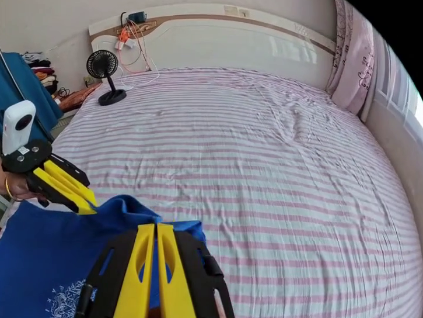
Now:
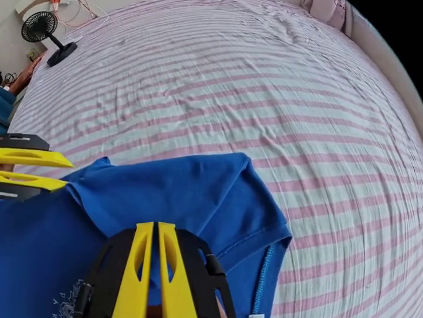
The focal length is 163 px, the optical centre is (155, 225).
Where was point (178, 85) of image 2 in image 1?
[181, 172]
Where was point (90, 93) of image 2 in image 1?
[122, 154]
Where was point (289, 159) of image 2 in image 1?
[234, 243]
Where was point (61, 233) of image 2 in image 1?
[75, 248]
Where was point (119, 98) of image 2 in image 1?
[141, 168]
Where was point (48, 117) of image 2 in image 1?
[87, 157]
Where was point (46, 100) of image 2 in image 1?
[89, 140]
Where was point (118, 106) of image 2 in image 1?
[138, 174]
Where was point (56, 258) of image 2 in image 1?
[66, 263]
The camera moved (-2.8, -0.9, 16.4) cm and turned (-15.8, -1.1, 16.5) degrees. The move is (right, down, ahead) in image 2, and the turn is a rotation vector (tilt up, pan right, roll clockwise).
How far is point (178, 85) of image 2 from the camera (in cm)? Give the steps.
Same point in image 1: (181, 172)
Lens distortion: too large to triangulate
Estimated depth ≈ 29.3 cm
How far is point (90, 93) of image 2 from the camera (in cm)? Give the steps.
Same point in image 1: (122, 154)
Lens distortion: too large to triangulate
Estimated depth ≈ 37.6 cm
